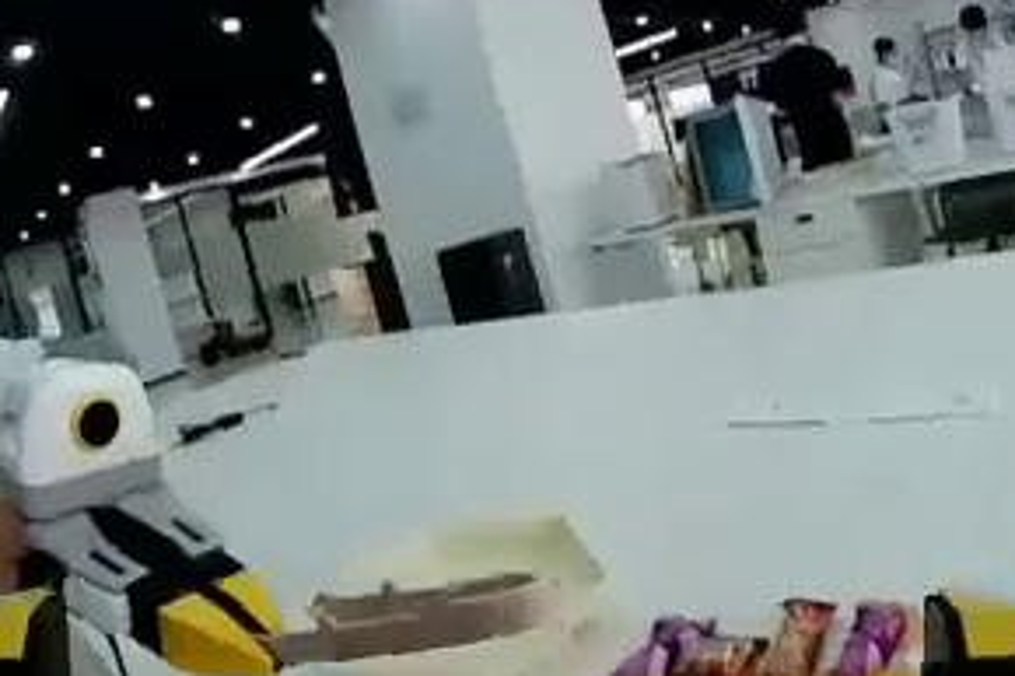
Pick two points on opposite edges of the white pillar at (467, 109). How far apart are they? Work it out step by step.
Physical size ~ 142.0 cm
Endpoints: (362, 140), (618, 67)
Size in pixels = sqrt((618 - 362)**2 + (140 - 67)**2) = 266 px
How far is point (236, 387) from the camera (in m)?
1.885
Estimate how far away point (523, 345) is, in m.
1.424
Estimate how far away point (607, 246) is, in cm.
317.1
